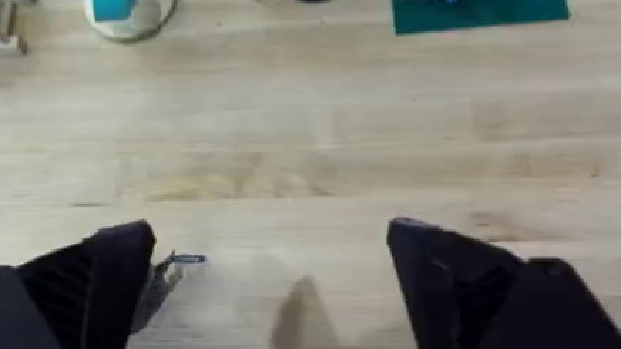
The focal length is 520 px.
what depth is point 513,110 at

49.1 centimetres.

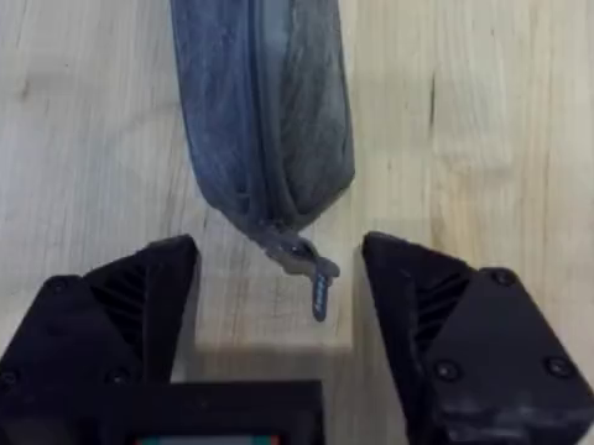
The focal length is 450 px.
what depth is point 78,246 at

21.2 centimetres.

